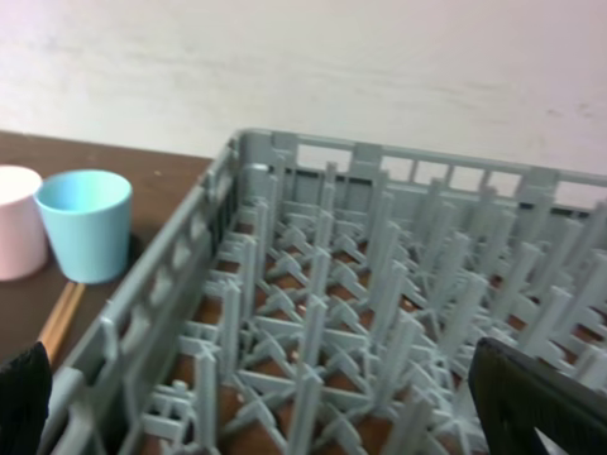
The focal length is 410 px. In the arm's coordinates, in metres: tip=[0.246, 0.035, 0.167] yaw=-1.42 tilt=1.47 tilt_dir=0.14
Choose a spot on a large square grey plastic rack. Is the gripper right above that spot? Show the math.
Large square grey plastic rack: at (320, 285)
Going straight down, the gripper lands: below the picture
Offset right in the picture ≈ 0.058 m
Offset up in the picture ≈ 0.222 m
Picture right, in the arm's axes = (cos(yaw), sin(yaw)) = (cos(-1.42), sin(-1.42)) = (0.150, -0.989)
Picture up, in the arm's axes = (-sin(yaw), cos(yaw)) = (0.989, 0.150)
Move = offset right · picture right + offset up · picture up = 0.058 · (0.150, -0.989) + 0.222 · (0.989, 0.150) = (0.228, -0.024) m
Goal = tip + move = (0.246, 0.035) + (0.228, -0.024) = (0.474, 0.011) m
Distance to move = √(0.228² + (-0.024)²) = 0.229 m
Lined up (within 0.02 m)? 0.229 ≥ 0.02, so no
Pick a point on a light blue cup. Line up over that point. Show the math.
Light blue cup: at (81, 196)
Going straight down, the gripper lands: below the picture
Offset right in the picture ≈ -0.163 m
Offset up in the picture ≈ 0.275 m
Picture right, in the arm's axes = (cos(yaw), sin(yaw)) = (cos(-1.42), sin(-1.42)) = (0.150, -0.989)
Picture up, in the arm's axes = (-sin(yaw), cos(yaw)) = (0.989, 0.150)
Move = offset right · picture right + offset up · picture up = -0.163 · (0.150, -0.989) + 0.275 · (0.989, 0.150) = (0.248, 0.202) m
Goal = tip + move = (0.246, 0.035) + (0.248, 0.202) = (0.494, 0.237) m
Distance to move = √(0.248² + 0.202²) = 0.320 m
Lined up before the move (within 0.02 m)? 0.320 ≥ 0.02, so no
